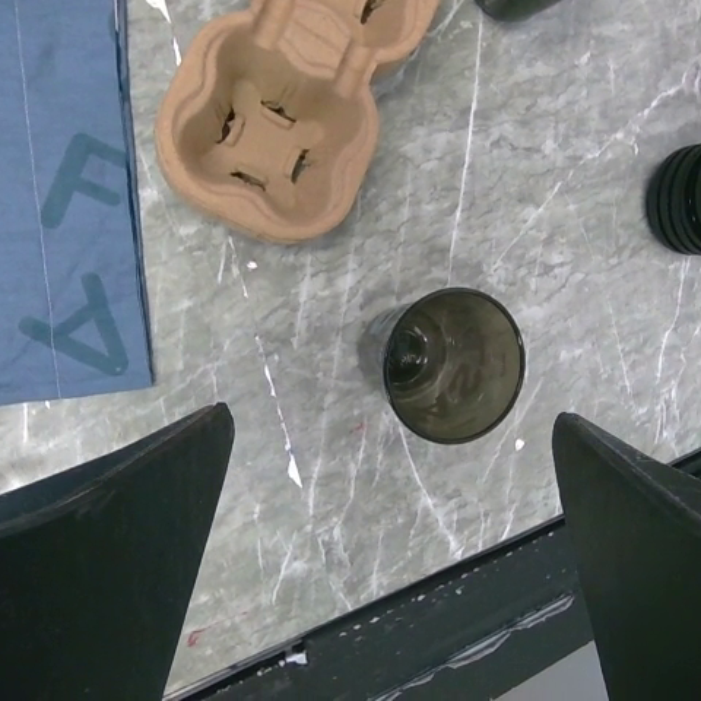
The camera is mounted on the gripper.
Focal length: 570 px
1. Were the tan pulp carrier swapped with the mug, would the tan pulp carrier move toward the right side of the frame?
yes
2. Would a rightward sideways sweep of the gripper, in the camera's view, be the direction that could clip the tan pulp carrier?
no
